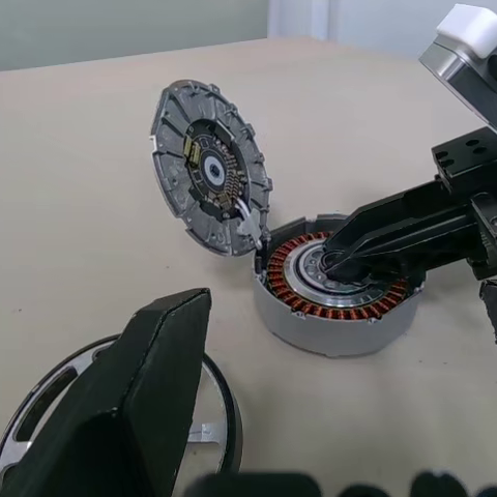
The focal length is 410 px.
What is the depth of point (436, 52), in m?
0.15
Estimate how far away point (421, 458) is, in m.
0.15
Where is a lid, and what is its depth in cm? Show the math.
Pixel: (215, 185)
Edges: (178, 81), (243, 254)
Apparent size = √((243 − 178)² + (254 − 81)²) = 185 px
Physical size ≈ 8.5 cm
Depth = focal length × physical size / apparent size = 410 × 8.5 / 185 = 18.8 cm
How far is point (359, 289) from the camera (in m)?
0.20
